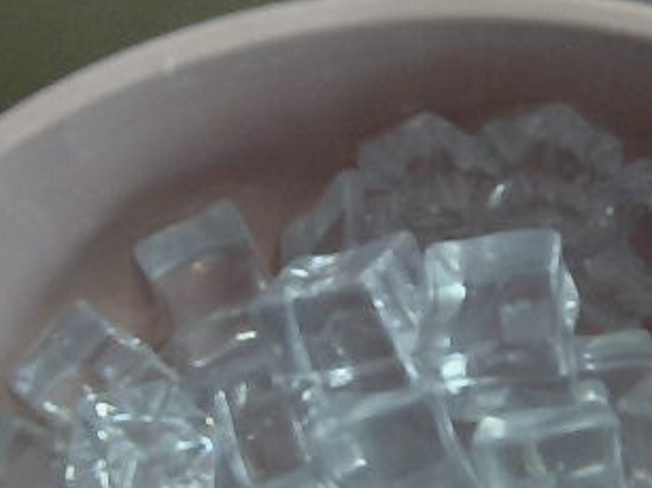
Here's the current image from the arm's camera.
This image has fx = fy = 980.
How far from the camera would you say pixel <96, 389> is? about 0.172 m
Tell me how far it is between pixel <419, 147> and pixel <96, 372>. about 0.069 m
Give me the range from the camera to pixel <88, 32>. about 0.206 m
